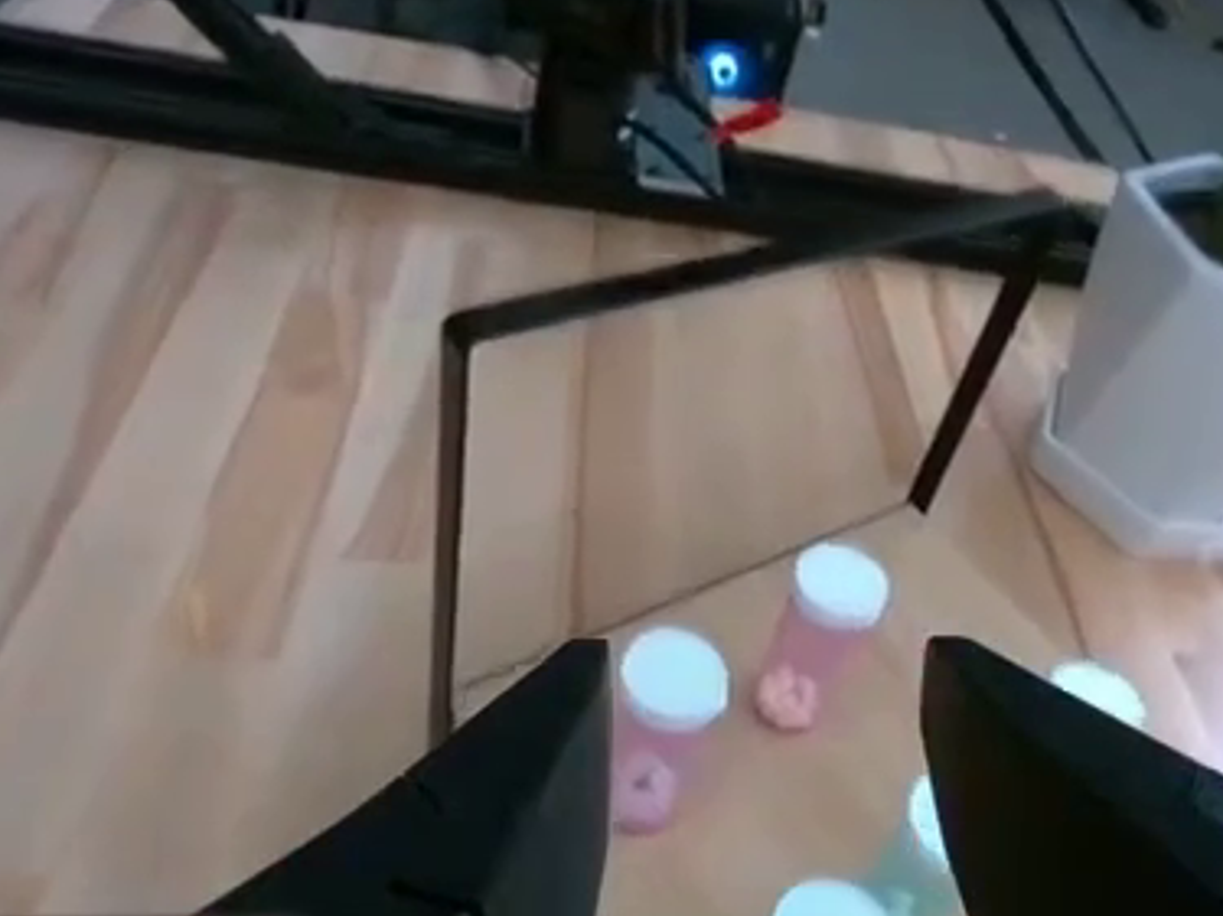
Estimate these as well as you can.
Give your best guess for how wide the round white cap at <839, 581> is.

25mm

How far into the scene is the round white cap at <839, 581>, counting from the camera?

289mm

